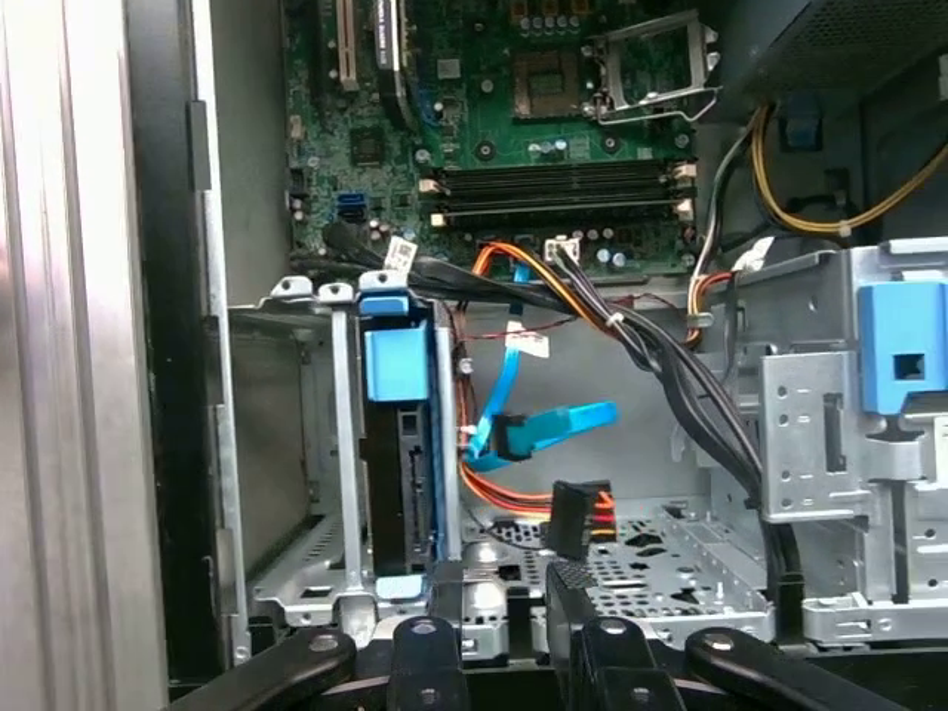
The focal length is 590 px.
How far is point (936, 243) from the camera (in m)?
0.202
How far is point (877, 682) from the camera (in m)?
0.198
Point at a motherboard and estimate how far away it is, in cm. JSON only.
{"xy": [452, 126], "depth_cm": 35.3}
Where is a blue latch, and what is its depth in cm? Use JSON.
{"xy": [904, 329], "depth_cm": 19.9}
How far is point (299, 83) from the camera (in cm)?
35.6
